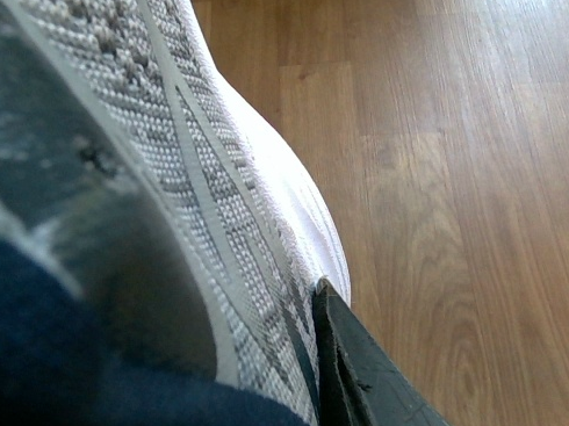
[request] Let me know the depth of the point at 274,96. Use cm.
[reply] 66.2 centimetres
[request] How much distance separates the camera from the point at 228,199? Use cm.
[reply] 7.8 centimetres
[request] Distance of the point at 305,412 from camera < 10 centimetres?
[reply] yes
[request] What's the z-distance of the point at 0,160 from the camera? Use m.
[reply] 0.047 metres
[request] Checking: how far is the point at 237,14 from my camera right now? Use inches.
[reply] 28.8 inches
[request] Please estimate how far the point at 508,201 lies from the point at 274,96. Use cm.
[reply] 33.4 centimetres
